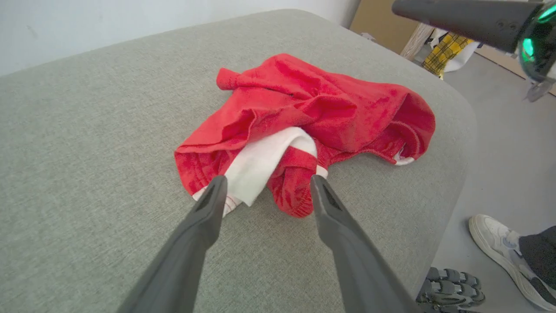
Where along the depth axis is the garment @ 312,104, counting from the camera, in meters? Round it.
Along the camera's viewing axis, the garment @ 312,104 is 0.18 m out.

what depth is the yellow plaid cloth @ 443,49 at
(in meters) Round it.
Measured from the camera, the yellow plaid cloth @ 443,49 is 0.99 m away.

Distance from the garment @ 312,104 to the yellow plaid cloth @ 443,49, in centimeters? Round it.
The direct distance between the yellow plaid cloth @ 443,49 and the garment @ 312,104 works out to 121 cm.

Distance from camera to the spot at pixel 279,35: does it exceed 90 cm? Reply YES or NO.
NO

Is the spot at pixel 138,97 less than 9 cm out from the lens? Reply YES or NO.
NO

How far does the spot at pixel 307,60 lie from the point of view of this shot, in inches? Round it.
From where the picture was taken, the spot at pixel 307,60 is about 13 in away.

